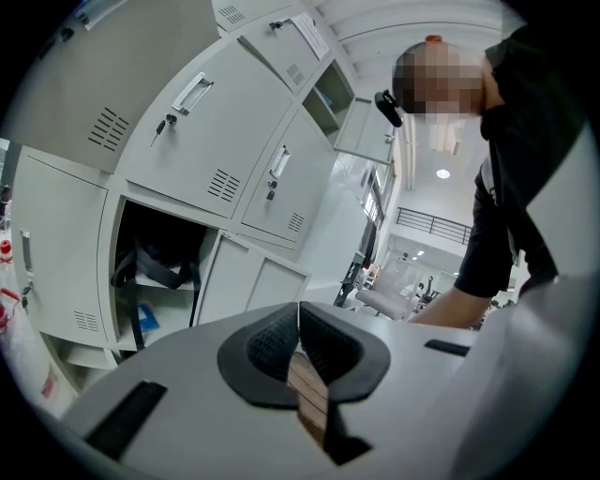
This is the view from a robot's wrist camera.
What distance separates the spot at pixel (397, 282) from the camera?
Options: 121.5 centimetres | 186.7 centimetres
121.5 centimetres
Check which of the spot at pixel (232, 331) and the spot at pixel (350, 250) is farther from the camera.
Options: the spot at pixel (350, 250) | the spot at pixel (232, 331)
the spot at pixel (350, 250)
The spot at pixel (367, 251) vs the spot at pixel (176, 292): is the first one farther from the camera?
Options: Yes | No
Yes
